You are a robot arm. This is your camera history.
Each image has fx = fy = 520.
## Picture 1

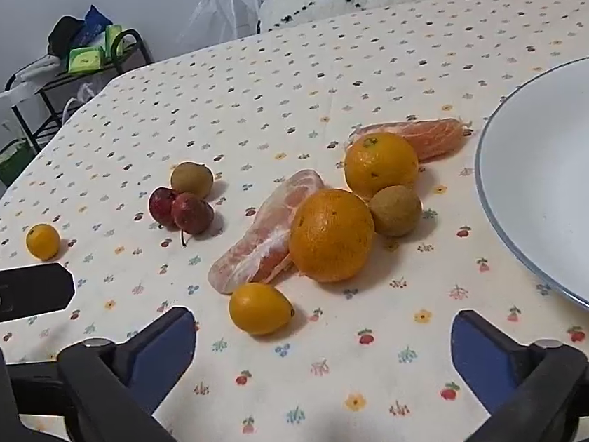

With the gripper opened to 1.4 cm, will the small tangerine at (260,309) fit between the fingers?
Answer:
no
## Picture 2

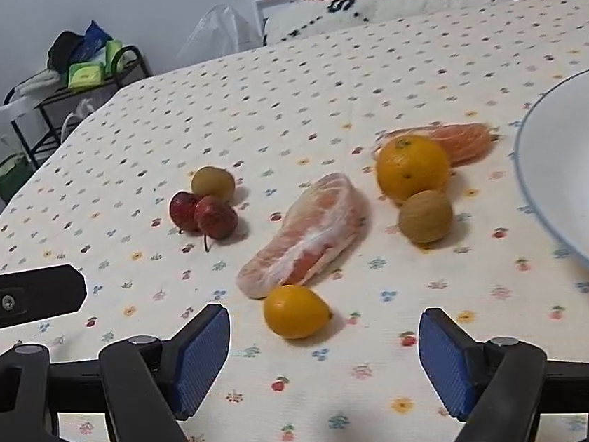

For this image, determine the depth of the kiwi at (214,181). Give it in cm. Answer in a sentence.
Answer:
The camera's distance to the kiwi at (214,181) comes out to 32.5 cm.
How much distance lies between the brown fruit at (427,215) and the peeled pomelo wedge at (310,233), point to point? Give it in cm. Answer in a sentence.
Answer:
distance from the brown fruit at (427,215) to the peeled pomelo wedge at (310,233) is roughly 5.7 cm
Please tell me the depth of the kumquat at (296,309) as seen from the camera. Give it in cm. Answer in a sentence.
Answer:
From where the picture was taken, the kumquat at (296,309) is about 22.0 cm away.
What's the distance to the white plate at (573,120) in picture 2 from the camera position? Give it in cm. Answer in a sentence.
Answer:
The picture puts the white plate at (573,120) in picture 2 at a depth of 25.9 cm.
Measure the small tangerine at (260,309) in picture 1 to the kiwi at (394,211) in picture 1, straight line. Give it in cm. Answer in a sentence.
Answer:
In the real scene, the small tangerine at (260,309) in picture 1 and the kiwi at (394,211) in picture 1 are separated by 8.0 cm, point to point.
